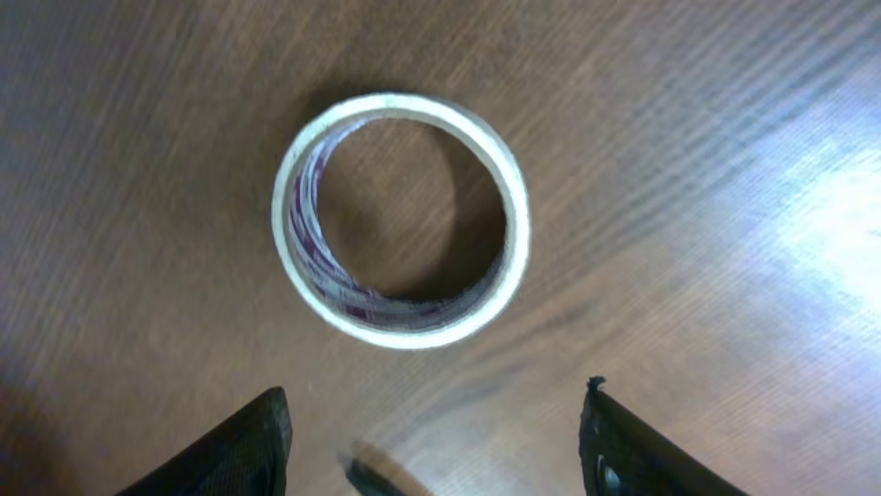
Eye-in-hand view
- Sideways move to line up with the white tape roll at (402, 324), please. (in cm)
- 1.3cm to the left, roughly.
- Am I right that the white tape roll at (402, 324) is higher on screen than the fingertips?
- Yes.
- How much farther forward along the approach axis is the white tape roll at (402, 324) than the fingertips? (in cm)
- I'd say 7.3cm.
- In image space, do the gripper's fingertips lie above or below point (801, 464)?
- In the 2D image, the gripper's fingertips are above point (801, 464).
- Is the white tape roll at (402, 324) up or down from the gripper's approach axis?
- Shift down.
